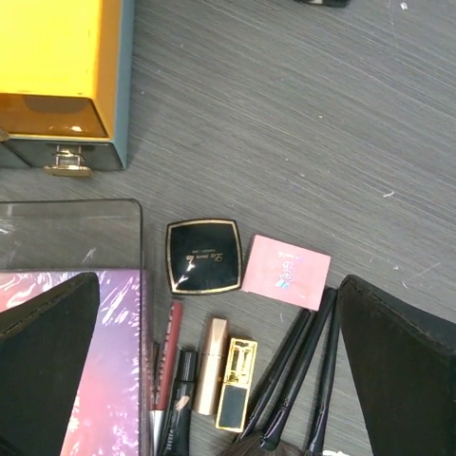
### If the aim is to nudge the black compact so it ends up nearer the pink palette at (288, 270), should the gripper contact the black compact on its left or right side from the camera's perspective?
Left

### If the black compact were mistakenly moved to exactly where the pink palette is, would it shift to the right or left?
Right

### After the wrist spins the camera 180 degrees about its viewing axis, where does the gold handle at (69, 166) appear, left or right?
Right

### Panning which way, left or right, would be sensible if you want the gold handle centred in the shot?
Left

### With y pointing up, when moving the mouse from the gold handle to the pink palette, is the vertical offset positive or negative?
Negative

